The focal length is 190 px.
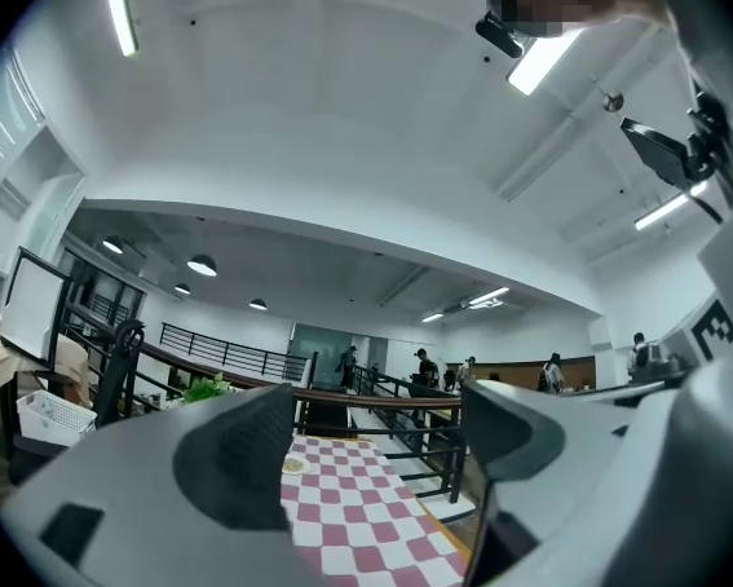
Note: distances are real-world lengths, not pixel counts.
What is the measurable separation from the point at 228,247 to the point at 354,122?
4428mm

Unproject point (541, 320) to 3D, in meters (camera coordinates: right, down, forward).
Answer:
(4.392, 0.696, 3.880)

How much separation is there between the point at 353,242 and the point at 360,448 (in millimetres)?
1429

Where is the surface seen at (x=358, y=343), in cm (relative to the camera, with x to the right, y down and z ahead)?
(-28.3, 178.3, 686.0)

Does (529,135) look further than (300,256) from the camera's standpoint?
No

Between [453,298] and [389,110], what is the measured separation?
5161mm

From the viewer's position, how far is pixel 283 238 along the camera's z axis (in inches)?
160.14

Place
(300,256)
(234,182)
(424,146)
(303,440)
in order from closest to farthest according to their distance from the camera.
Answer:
(303,440), (234,182), (424,146), (300,256)

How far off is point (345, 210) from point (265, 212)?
642mm

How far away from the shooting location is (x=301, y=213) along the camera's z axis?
1438mm

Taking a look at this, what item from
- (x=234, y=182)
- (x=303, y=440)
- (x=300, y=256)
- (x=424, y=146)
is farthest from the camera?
(x=300, y=256)

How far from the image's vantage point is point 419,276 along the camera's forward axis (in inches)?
179.45

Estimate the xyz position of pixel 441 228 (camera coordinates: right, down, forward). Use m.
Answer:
(0.709, -0.622, 1.719)

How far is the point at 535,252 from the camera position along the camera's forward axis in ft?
6.65

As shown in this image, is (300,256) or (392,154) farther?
(300,256)

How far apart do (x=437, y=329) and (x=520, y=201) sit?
216.83 inches

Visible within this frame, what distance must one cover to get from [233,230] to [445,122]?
14.808 feet

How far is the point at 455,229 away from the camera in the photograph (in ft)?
5.78

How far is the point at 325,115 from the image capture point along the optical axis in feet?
6.07

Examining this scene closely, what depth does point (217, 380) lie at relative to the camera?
0.74 meters

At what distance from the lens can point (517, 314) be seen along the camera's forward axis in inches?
180.08

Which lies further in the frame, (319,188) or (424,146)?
(424,146)

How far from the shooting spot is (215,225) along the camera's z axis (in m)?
3.69
